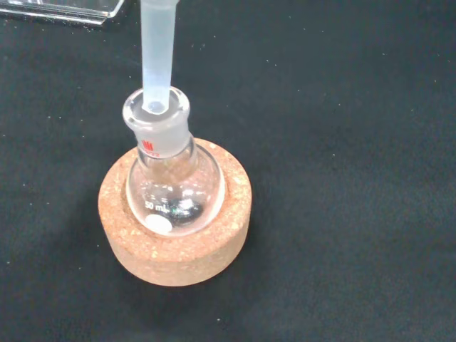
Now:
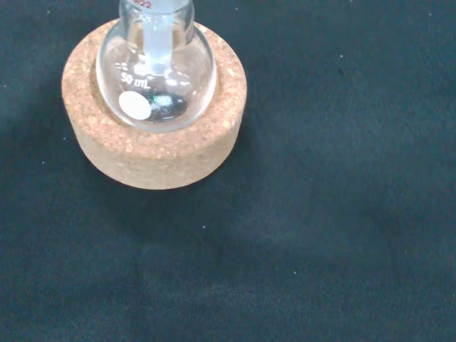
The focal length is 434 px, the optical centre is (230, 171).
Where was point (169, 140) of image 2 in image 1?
[187, 244]
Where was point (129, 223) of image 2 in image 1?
[154, 319]
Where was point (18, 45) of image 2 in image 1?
[59, 166]
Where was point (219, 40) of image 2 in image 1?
[226, 153]
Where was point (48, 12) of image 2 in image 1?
[83, 136]
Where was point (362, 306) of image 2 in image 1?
out of view
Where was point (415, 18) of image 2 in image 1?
[398, 116]
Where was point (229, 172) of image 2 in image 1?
[240, 267]
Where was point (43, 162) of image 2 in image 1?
[80, 268]
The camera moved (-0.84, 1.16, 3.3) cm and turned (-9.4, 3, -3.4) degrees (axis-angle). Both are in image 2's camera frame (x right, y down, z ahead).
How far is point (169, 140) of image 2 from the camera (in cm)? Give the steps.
In image 1: (187, 244)
Lens distortion: small
Without the rotation = (187, 244) rotated by (9.4, -3, 3.4) degrees = (162, 169)
Disparity in y = 169 - 140 = 29 px
Pixels from centre = 169 - 171 = -2 px
Depth = (focal length * move down - pixels from centre * move ahead) / disparity = (434 * 1.16 - (-2) * 3.3) / 29 = (503.44 - (-6.6)) / 29 = 510.04 / 29 = 17.6 cm
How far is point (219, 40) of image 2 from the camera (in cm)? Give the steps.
In image 1: (226, 153)
Lens distortion: small
Without the rotation = (226, 153) rotated by (9.4, -3, 3.4) degrees = (206, 80)
Disparity in y = 80 - 40 = 40 px
Pixels from centre = 80 - 171 = -91 px
Depth = (focal length * move down - pixels from centre * move ahead) / disparity = (434 * 1.16 - (-91) * 3.3) / 40 = (503.44 - (-300.3)) / 40 = 803.74 / 40 = 20.1 cm
